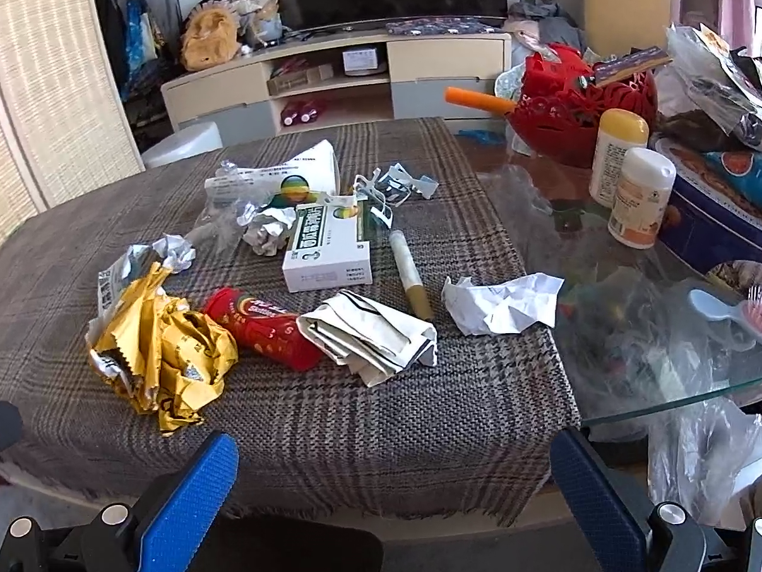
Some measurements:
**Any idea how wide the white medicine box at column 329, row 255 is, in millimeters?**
roughly 57 millimeters

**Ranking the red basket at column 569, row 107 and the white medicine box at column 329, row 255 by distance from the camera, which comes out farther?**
the red basket

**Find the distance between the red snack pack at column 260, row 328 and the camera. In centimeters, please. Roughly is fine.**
roughly 23 centimeters

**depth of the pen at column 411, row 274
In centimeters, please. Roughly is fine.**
roughly 27 centimeters

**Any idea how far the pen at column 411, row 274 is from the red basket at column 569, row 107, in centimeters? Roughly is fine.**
roughly 27 centimeters

